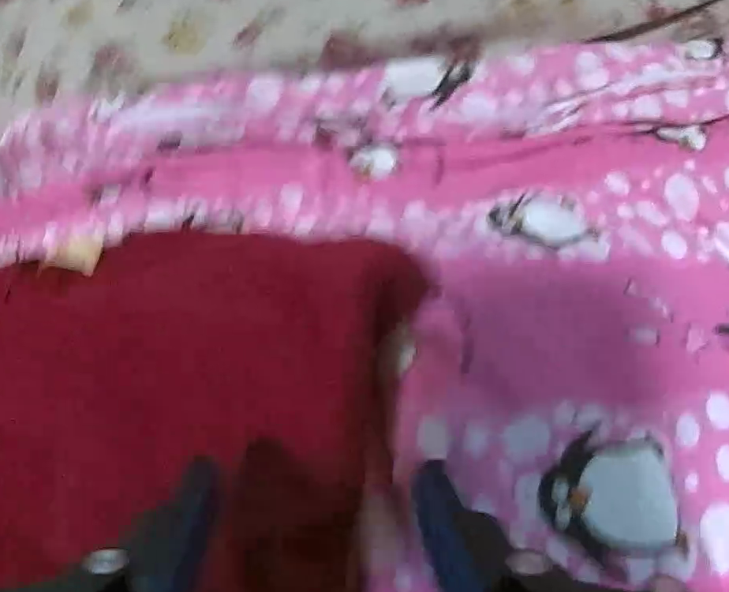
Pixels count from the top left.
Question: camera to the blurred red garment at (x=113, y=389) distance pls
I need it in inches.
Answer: ~7 in

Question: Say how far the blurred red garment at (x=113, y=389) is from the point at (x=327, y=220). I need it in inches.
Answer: ~5 in

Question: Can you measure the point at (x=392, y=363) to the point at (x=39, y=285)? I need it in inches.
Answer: ~9 in

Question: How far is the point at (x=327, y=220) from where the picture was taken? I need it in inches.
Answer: ~10 in

